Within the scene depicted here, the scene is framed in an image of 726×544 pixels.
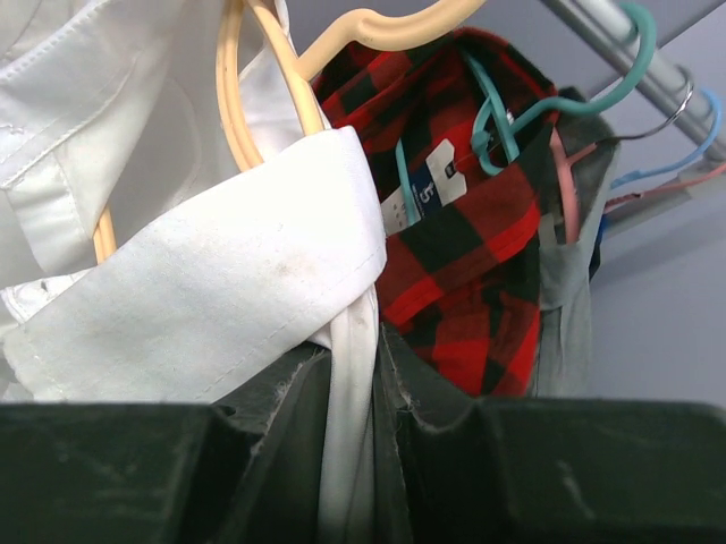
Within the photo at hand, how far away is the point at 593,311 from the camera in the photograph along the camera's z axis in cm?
43.3

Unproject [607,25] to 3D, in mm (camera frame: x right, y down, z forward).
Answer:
(118, -116, 210)

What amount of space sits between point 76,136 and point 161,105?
0.110ft

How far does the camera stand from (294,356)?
0.10 meters

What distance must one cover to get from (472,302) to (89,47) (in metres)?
0.22

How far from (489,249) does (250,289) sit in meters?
0.18

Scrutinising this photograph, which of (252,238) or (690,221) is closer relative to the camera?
(252,238)

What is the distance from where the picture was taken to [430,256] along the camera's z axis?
259mm

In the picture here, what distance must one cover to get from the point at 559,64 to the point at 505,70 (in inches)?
9.67

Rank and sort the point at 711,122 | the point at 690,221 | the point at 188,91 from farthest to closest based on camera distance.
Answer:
the point at 690,221 → the point at 711,122 → the point at 188,91

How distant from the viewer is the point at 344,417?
9.8cm

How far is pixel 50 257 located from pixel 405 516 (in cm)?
17.8

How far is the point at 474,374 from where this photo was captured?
25.1cm

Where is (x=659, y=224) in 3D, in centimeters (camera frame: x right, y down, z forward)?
(27.4, -4.0, 40.3)

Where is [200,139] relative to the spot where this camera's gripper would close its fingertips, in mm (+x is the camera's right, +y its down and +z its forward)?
(-64, -73, 36)

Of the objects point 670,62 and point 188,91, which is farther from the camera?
point 670,62

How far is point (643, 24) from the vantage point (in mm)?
211

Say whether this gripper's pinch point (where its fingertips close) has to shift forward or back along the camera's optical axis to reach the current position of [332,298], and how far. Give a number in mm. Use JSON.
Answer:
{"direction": "back", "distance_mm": 48}

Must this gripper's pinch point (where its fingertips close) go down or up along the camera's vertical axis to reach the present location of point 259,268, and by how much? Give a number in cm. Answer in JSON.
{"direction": "up", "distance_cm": 1.9}

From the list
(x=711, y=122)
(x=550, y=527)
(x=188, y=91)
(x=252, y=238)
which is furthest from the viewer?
(x=711, y=122)

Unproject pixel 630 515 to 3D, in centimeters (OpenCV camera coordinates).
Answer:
(1.7, 1.6, 2.8)

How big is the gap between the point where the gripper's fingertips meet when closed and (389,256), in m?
0.12

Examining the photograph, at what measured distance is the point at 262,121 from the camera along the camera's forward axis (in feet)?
0.47

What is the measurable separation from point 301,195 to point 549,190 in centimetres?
19.2

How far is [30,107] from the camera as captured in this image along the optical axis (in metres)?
0.16

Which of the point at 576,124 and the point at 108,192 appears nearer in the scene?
the point at 108,192

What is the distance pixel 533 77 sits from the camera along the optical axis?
10.79 inches
